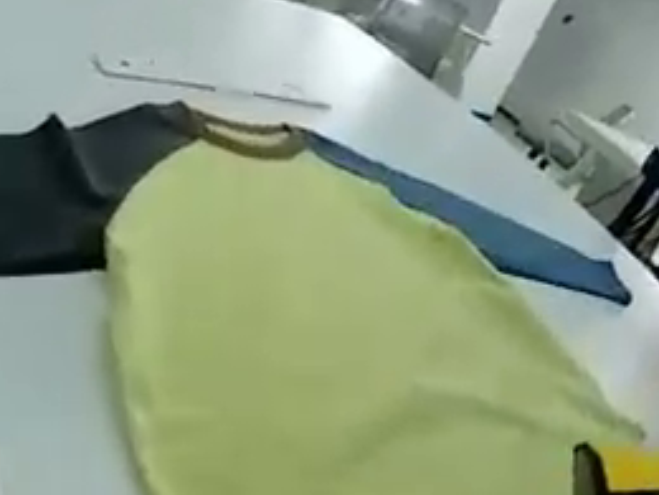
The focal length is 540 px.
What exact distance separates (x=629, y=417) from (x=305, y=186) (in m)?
0.344

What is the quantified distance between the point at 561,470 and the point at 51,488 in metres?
0.293

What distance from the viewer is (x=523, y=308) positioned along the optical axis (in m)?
0.436

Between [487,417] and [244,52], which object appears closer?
[487,417]

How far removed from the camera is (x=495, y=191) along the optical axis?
672 millimetres

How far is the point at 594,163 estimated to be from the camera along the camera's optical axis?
93.84 inches

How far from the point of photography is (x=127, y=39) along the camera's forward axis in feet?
1.845

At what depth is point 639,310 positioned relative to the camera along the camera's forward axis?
1.937 ft

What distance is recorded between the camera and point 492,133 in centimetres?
94.0

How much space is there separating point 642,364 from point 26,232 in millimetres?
555

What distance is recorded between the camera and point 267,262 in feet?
1.115

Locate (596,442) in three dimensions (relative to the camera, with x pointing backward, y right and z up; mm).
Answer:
(-343, 200, -145)

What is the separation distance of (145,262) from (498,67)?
462.2cm

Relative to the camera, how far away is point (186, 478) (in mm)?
202

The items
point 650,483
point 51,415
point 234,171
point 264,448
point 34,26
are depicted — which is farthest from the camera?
point 34,26

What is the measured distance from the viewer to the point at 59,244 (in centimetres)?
26.9

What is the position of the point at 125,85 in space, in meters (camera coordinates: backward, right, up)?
(-0.466, -0.192, 0.154)

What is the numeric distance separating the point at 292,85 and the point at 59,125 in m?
0.370

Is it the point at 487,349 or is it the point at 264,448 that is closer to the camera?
the point at 264,448

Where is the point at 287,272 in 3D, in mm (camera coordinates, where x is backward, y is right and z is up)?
(-341, -27, -16)

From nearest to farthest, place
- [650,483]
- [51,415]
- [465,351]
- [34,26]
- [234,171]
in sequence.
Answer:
[650,483], [51,415], [465,351], [234,171], [34,26]

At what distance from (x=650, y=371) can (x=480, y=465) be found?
0.315 meters

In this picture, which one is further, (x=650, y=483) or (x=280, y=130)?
(x=280, y=130)
